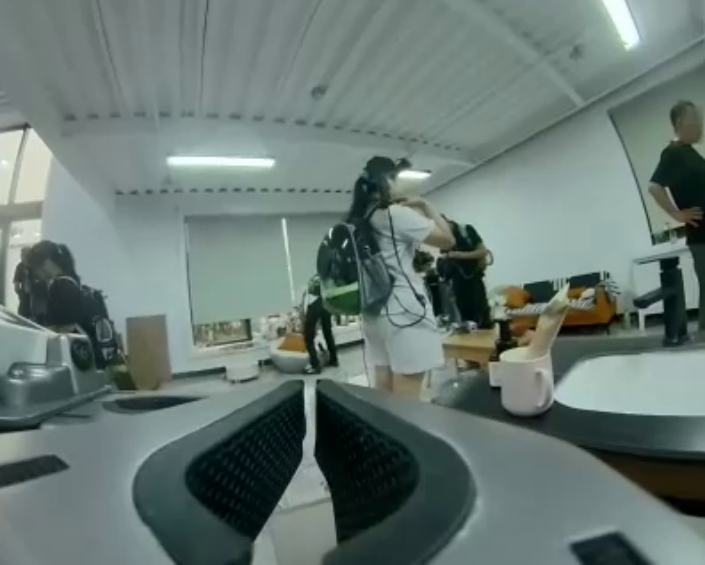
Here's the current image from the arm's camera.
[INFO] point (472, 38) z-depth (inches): 69.2
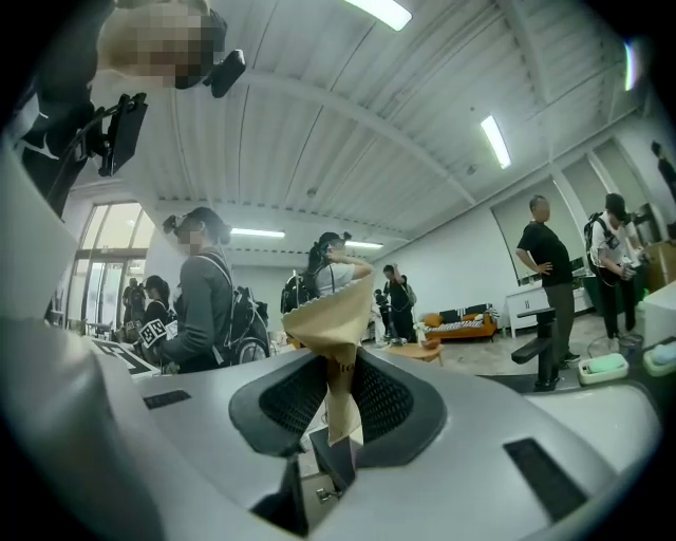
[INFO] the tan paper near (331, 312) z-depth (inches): 3.5
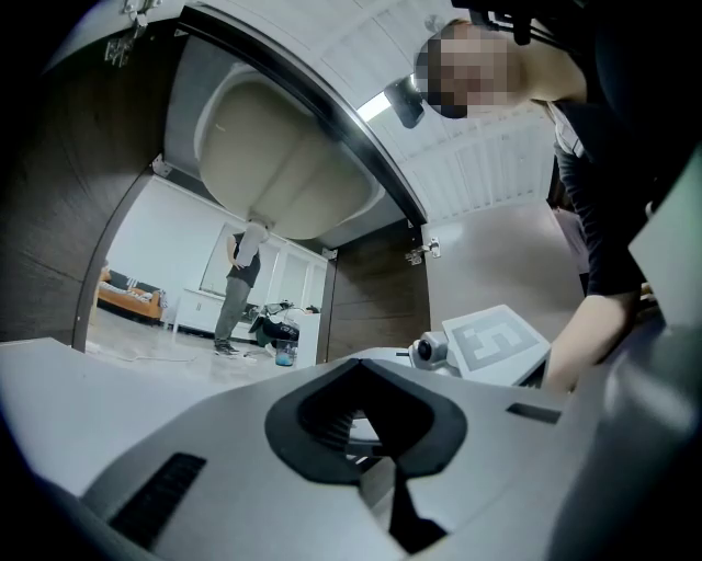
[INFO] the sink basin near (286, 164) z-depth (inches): 10.4
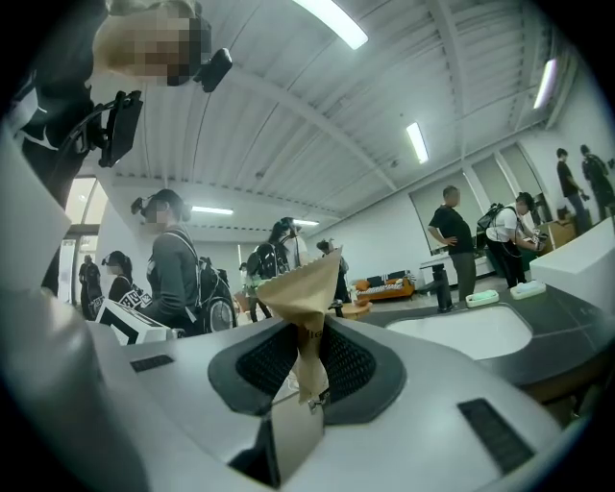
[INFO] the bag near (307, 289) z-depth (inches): 3.5
